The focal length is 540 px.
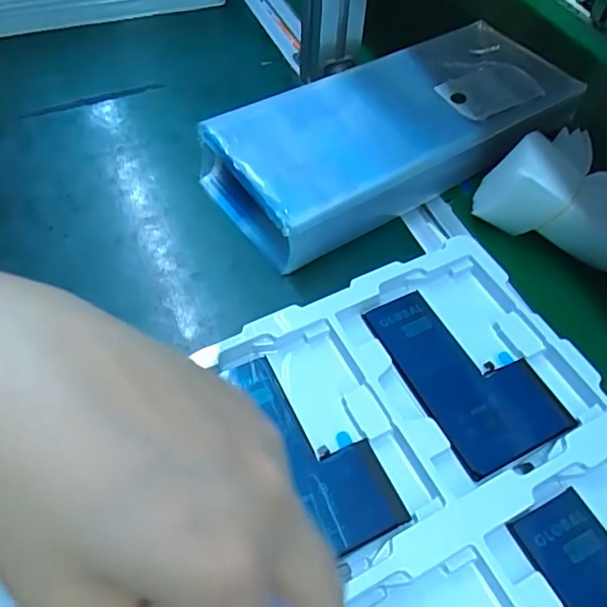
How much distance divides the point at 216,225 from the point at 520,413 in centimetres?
24.6

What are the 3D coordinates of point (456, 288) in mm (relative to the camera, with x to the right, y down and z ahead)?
(94, -9, 329)

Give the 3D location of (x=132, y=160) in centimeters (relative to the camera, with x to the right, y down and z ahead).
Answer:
(-13.9, -11.6, 43.7)

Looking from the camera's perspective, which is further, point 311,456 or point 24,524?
point 311,456

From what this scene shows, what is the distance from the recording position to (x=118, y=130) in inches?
17.97

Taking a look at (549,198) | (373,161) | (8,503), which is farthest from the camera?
(373,161)

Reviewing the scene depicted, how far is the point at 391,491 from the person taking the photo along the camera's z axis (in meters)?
0.258

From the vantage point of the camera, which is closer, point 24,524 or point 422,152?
point 24,524

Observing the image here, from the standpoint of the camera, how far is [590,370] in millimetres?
287

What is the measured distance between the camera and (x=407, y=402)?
282mm

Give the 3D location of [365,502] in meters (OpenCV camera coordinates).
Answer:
(0.029, 0.094, 0.255)

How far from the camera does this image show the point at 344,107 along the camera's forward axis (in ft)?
1.374

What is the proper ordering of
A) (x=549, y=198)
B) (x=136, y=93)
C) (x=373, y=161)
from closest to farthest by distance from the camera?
(x=549, y=198) → (x=373, y=161) → (x=136, y=93)

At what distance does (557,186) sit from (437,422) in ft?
0.591

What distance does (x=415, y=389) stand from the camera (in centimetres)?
28.8

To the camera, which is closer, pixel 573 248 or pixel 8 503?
pixel 8 503

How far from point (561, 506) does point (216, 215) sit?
29.4cm

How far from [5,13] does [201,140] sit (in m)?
0.285

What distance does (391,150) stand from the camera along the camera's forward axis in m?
0.392

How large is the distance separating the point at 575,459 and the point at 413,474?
79 millimetres

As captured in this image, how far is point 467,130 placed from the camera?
0.409m

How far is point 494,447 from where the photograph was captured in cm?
26.9

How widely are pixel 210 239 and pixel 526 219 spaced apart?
22.4cm
